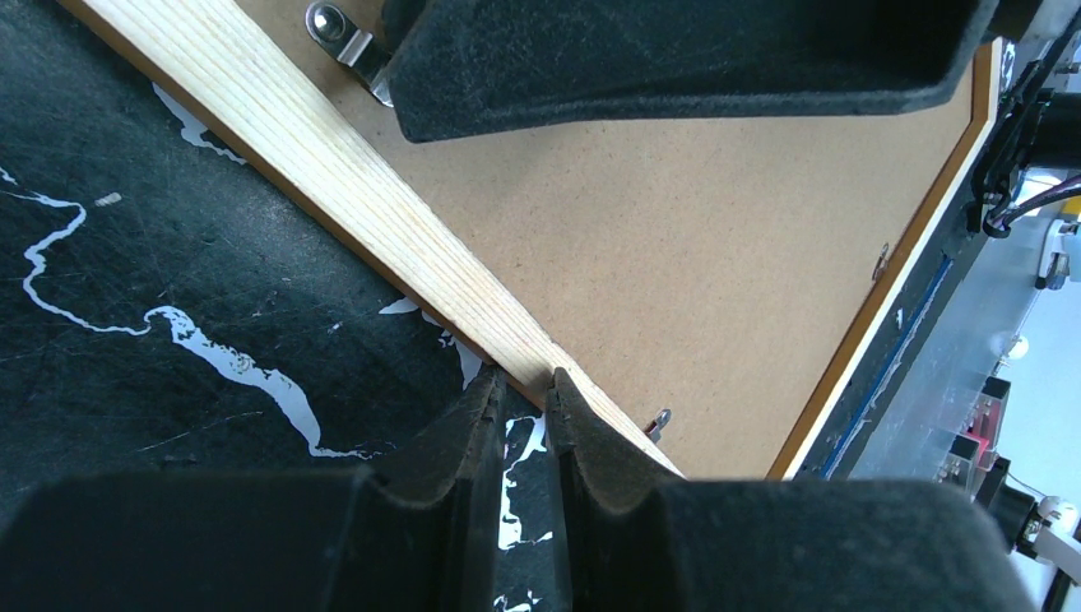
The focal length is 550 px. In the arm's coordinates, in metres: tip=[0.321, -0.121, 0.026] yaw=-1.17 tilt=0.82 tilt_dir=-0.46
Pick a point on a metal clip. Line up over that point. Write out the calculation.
Metal clip: at (351, 45)
Going straight down, the gripper lands at: (521, 376)
Offset right in the image ≈ -0.037 m
Offset up in the image ≈ 0.080 m
Image right, in the arm's axes = (cos(yaw), sin(yaw)) = (cos(-1.17), sin(-1.17)) = (0.390, -0.921)
Image up, in the arm's axes = (-sin(yaw), cos(yaw)) = (0.921, 0.390)
Move = offset right × image right + offset up × image up = -0.037 × (0.390, -0.921) + 0.080 × (0.921, 0.390) = (0.059, 0.065) m
Target = tip + move = (0.321, -0.121) + (0.059, 0.065) = (0.380, -0.056) m
Distance to move = √(0.059² + 0.065²) = 0.088 m
Lined up already (within 0.02 m)? 0.088 ≥ 0.02, so no
